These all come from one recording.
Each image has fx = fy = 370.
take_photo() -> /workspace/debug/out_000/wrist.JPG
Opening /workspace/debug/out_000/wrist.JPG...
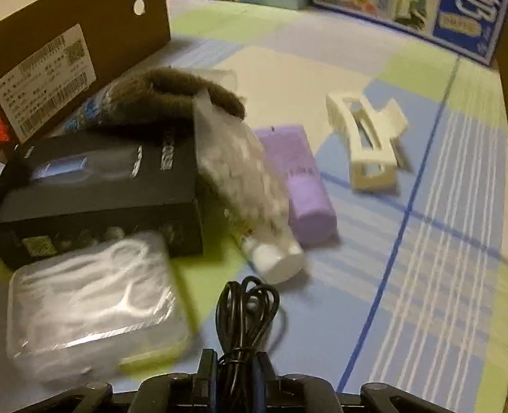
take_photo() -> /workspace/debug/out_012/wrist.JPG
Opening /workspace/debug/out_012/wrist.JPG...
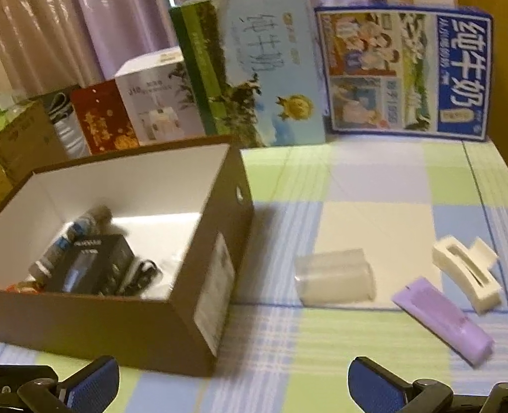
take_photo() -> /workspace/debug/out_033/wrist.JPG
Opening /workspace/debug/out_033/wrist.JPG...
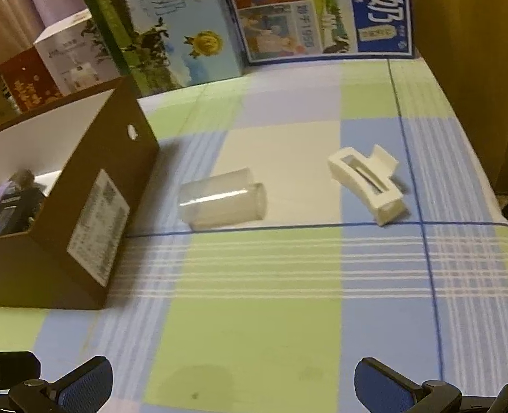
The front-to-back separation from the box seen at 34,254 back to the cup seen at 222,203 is 98 mm.
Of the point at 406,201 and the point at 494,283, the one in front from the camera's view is the point at 494,283.
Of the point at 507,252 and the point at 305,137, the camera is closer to the point at 507,252.
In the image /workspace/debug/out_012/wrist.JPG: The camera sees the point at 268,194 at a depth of 529 mm.
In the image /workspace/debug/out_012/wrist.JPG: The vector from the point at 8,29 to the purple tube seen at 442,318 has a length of 2151 mm.
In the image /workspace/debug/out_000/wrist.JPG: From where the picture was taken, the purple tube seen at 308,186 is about 210 mm away.
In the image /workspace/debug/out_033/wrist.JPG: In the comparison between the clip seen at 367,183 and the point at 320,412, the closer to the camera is the point at 320,412.
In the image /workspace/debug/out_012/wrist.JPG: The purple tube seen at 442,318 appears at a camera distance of 299 mm.
